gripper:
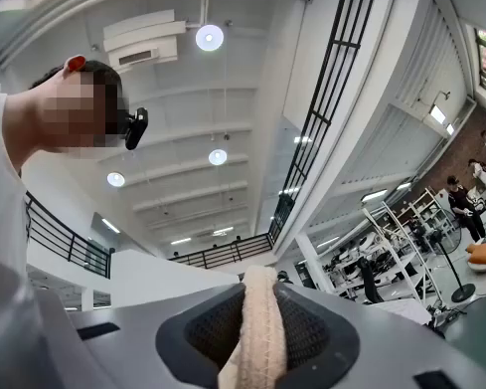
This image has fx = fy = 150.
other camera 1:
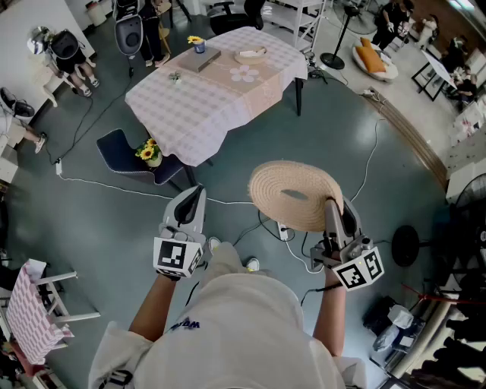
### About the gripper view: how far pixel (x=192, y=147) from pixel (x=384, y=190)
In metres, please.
6.38 metres

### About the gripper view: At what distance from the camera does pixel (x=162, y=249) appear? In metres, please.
8.60 metres

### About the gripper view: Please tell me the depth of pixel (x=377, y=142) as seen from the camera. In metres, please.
2.11 metres

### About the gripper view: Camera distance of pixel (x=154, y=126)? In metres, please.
4.35 metres

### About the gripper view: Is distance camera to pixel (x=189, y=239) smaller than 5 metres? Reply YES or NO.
NO

